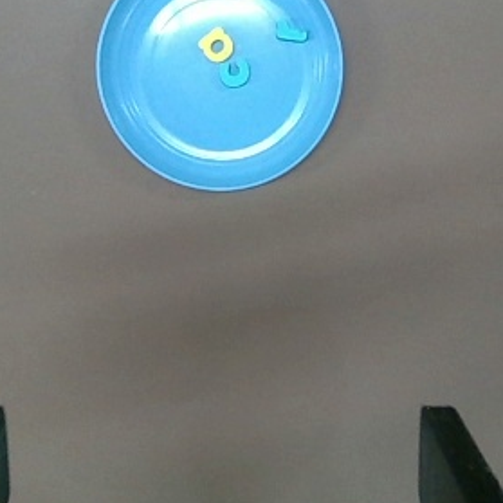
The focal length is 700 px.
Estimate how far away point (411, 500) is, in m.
0.651
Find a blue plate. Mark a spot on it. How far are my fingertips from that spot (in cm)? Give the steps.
Where the fingertips would meet: pixel (215, 421), depth ≈ 16.4 cm
Blue plate: pixel (220, 49), depth ≈ 57.0 cm
Ahead = object depth - fingertip depth = 57.0 - 16.4 = 40.6 cm
Right of the fingertips ≈ -2.1 cm
Down from the fingertips ≈ -15.0 cm
Total distance = √(ahead² + right² + down²) = √(40.6² + (-2.1)² + (-15.0)²) = 43.3 cm
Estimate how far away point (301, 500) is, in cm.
64.8
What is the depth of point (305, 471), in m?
0.643
